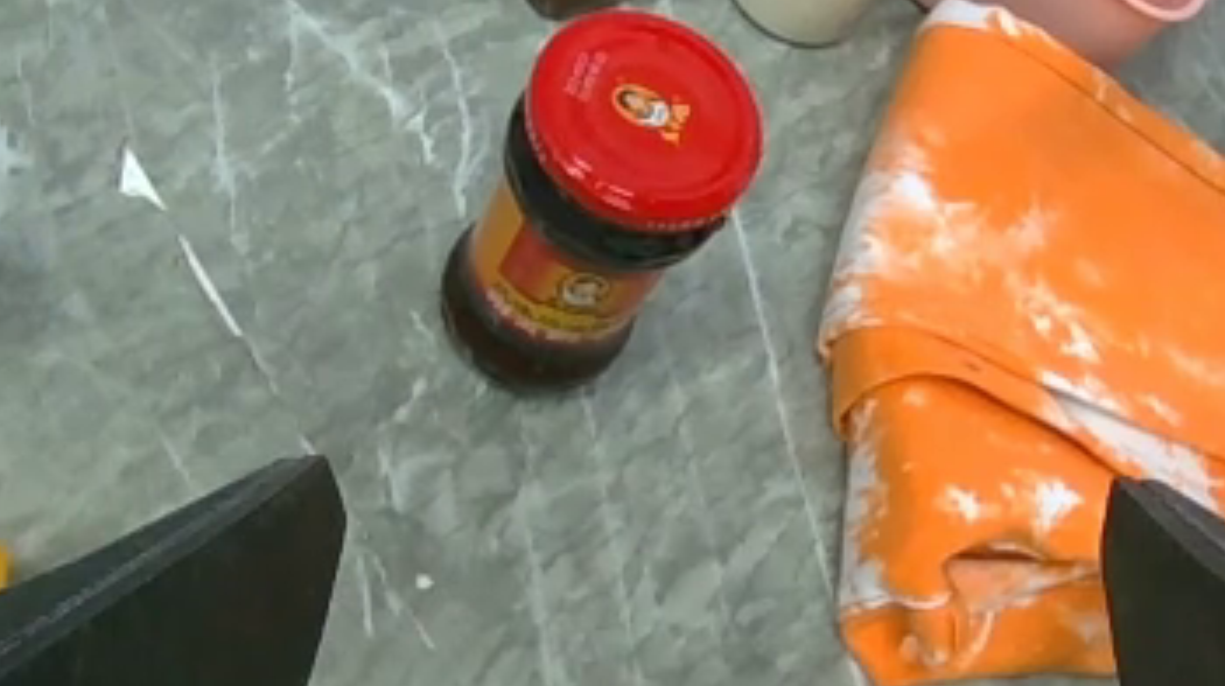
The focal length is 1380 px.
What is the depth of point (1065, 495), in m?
0.474
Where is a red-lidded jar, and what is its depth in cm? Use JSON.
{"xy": [631, 138], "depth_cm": 36.2}
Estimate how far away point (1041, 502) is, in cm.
46.5
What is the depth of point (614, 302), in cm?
41.4
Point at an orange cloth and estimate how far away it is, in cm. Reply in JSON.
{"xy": [1076, 302], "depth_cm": 54.0}
